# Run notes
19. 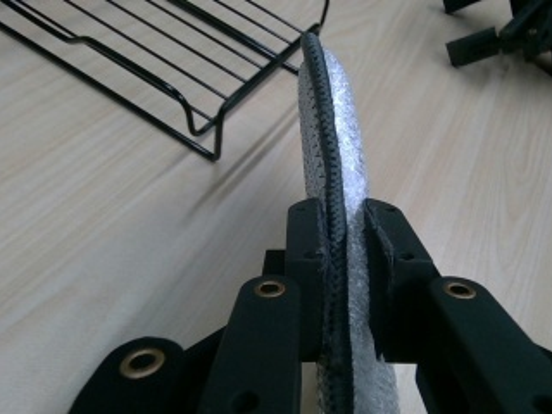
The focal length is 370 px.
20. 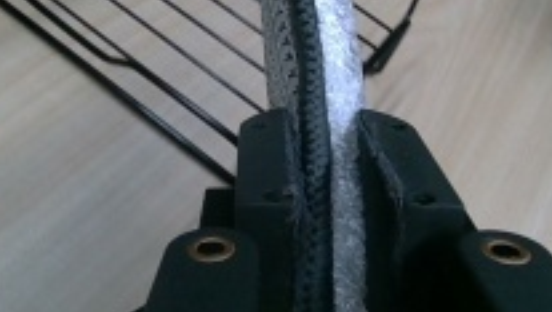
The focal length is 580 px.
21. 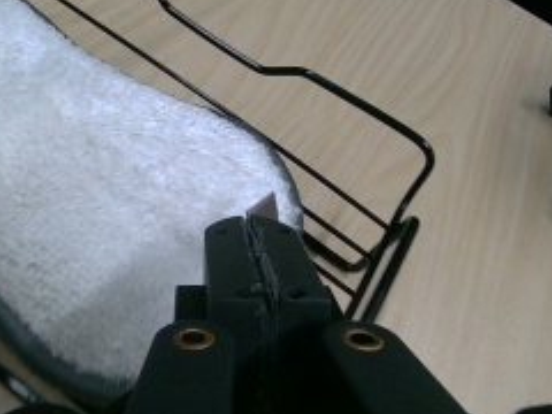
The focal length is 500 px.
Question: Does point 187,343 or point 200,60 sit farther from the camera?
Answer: point 200,60

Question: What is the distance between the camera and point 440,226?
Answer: about 0.254 m

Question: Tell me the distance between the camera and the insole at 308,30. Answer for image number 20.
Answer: about 0.111 m

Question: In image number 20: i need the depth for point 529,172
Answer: about 0.305 m

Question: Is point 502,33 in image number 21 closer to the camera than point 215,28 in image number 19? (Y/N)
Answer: N

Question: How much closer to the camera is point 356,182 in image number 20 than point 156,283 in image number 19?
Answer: 0.083 m

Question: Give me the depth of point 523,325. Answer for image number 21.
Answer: about 0.236 m

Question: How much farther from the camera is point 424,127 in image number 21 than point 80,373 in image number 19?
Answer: 0.144 m

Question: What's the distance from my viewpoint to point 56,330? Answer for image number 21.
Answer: about 0.106 m

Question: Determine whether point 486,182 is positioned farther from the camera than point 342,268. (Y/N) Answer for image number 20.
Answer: Y

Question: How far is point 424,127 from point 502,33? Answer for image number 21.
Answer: about 0.165 m

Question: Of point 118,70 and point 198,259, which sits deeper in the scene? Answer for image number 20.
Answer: point 118,70

